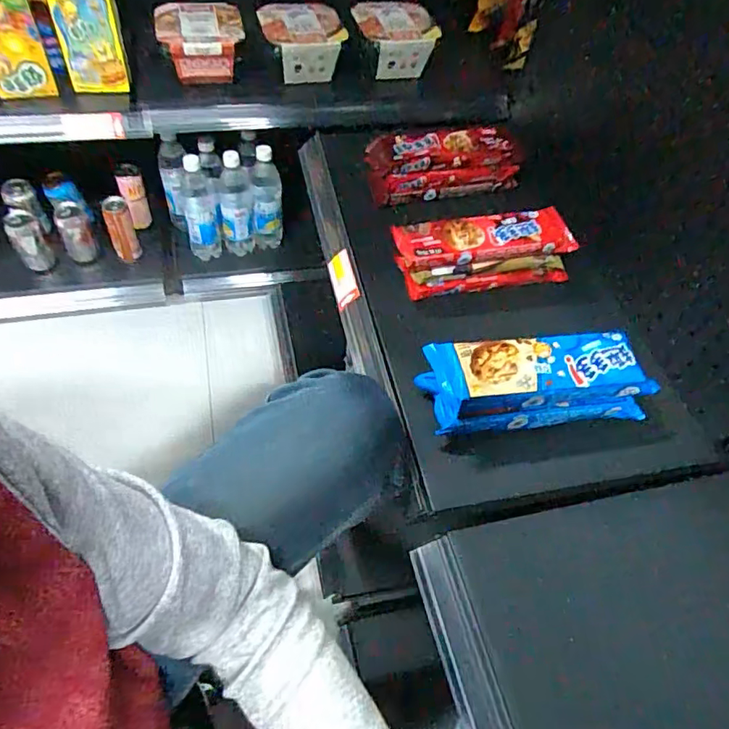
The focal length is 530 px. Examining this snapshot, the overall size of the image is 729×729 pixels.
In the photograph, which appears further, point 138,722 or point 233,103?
point 233,103

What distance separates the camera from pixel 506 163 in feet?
2.721

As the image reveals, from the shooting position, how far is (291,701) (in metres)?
0.354

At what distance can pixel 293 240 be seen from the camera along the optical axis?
45.25 inches

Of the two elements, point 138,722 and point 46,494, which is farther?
point 138,722

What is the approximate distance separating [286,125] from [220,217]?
0.751 ft

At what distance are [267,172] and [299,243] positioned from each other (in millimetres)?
161

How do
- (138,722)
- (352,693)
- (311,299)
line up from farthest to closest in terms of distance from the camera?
(311,299) → (138,722) → (352,693)

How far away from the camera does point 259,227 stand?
1.132m

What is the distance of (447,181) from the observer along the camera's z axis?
0.808 meters

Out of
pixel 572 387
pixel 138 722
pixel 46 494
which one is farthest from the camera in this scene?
pixel 572 387

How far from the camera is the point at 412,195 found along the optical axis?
0.811 metres

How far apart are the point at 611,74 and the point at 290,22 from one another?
0.525 m

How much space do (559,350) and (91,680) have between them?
50.9 centimetres

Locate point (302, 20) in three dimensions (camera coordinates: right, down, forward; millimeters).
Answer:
(-107, -585, 941)

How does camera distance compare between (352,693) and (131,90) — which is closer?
(352,693)

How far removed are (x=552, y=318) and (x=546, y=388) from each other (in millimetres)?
227

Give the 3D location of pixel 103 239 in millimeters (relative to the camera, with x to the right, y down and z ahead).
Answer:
(-525, -250, 1064)

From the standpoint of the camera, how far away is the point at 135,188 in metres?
1.091

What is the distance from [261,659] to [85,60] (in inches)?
35.97

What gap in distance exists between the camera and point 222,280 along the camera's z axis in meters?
1.149

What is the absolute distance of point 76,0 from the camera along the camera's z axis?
777mm

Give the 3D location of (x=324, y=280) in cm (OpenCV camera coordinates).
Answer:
(-8.9, -18.1, 117.4)
